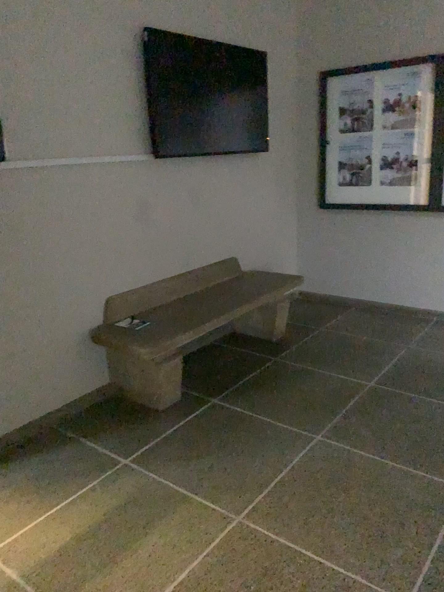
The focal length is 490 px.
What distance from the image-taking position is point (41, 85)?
245 cm

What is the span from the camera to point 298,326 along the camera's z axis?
4000mm

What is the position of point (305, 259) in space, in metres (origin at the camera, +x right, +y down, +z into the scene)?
(0.80, -0.29, 4.68)

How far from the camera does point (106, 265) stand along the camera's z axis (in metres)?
2.94

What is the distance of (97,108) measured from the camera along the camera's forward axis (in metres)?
2.73

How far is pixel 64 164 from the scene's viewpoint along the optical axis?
8.61 feet

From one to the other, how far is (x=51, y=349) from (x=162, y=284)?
89 centimetres

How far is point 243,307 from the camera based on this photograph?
3.24 metres

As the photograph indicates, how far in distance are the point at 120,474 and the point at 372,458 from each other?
1.18 meters

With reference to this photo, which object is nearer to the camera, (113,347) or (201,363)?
(113,347)

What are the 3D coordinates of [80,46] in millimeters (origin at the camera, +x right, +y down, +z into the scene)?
(-740, -1285, 2596)

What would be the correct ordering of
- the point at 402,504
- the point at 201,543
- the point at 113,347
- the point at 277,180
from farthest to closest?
the point at 277,180 > the point at 113,347 > the point at 402,504 > the point at 201,543

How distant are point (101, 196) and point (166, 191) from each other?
0.54 meters

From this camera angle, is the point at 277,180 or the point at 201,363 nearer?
the point at 201,363

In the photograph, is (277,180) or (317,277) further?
(317,277)

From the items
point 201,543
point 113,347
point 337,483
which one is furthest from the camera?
point 113,347

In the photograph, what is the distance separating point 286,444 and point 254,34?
3044mm

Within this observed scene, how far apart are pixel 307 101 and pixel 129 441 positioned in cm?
324

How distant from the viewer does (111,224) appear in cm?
293

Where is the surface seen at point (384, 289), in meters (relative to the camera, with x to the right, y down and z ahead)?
(1.42, 0.00, 4.28)

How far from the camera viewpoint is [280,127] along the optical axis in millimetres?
4191

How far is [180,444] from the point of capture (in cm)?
251

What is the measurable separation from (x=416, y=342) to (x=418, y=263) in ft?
2.52
